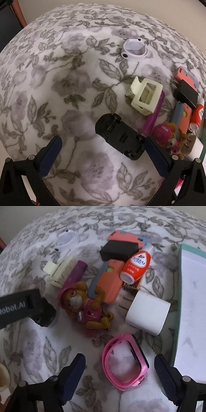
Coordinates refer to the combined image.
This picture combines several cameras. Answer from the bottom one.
Operator: I'm about to grab the white charger near [147, 314]. How wide is it?
Robot: about 1.7 inches
Operator: Depth reading at the pink toy dog near [86, 304]?
Robot: about 5.4 inches
Operator: So how far away from us is the black adapter near [118, 250] in this picture?
Robot: about 6.0 inches
